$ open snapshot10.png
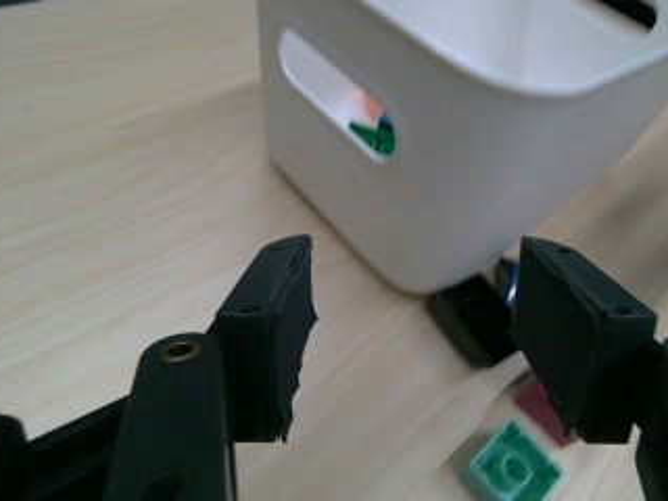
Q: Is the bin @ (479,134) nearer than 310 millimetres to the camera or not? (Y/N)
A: Y
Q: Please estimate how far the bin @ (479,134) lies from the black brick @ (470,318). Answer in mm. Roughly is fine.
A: Approximately 112 millimetres
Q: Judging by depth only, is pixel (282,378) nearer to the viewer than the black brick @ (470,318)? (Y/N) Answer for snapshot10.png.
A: Y
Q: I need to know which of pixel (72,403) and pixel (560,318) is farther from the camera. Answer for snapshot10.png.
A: Pixel (72,403)
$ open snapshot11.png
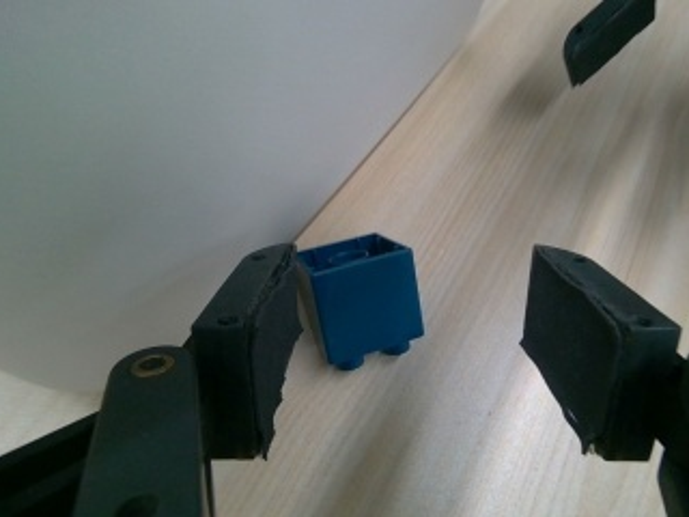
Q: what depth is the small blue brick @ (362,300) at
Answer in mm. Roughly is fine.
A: Approximately 136 millimetres
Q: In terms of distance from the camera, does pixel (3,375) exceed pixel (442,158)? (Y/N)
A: N
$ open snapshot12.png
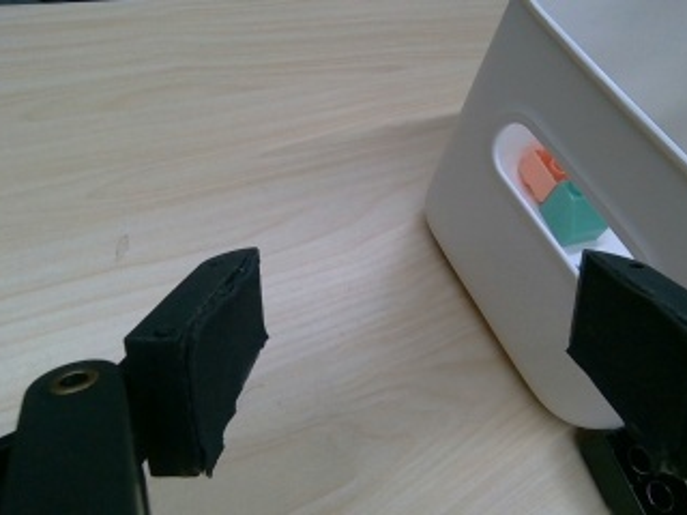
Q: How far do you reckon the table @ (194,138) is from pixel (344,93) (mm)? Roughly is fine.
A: Approximately 115 millimetres
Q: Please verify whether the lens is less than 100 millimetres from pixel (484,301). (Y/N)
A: N
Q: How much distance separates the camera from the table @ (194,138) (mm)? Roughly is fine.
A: Approximately 297 millimetres
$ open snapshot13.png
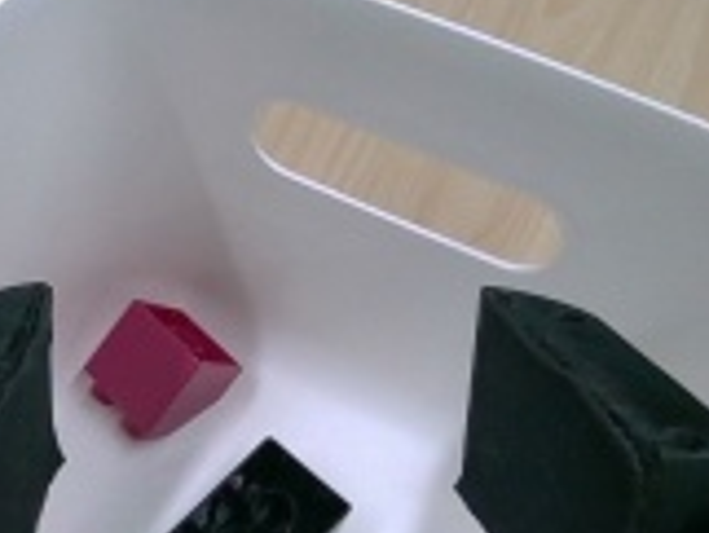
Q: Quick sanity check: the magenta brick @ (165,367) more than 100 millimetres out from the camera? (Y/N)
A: Y
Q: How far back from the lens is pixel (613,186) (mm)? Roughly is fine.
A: Approximately 227 millimetres
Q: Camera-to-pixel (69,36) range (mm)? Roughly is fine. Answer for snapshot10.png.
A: Approximately 377 millimetres
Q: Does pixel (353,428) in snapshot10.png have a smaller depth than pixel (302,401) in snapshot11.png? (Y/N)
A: N
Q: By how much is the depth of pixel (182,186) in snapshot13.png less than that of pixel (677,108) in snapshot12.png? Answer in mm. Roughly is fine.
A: 46 millimetres
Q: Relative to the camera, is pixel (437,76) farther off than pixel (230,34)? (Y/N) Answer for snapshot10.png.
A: N
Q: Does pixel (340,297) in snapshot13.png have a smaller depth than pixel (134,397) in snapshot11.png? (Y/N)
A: N
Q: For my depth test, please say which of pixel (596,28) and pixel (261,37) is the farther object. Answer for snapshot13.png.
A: Pixel (596,28)
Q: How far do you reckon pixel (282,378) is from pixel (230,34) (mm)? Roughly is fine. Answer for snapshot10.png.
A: Approximately 394 millimetres
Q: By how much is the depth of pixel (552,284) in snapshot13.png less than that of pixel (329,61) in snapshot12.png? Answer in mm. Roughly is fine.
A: 107 millimetres
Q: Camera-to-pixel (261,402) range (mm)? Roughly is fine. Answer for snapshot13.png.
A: Approximately 311 millimetres
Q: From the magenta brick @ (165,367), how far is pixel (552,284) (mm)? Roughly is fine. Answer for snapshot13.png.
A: Approximately 113 millimetres
